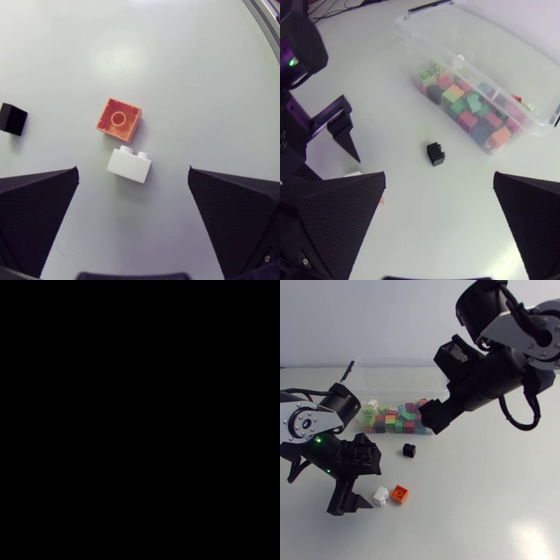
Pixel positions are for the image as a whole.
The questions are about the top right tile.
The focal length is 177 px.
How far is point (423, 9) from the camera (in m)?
0.260
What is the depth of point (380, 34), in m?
0.507
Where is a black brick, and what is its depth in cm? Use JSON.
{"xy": [435, 153], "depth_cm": 29.7}
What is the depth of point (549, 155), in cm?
33.6
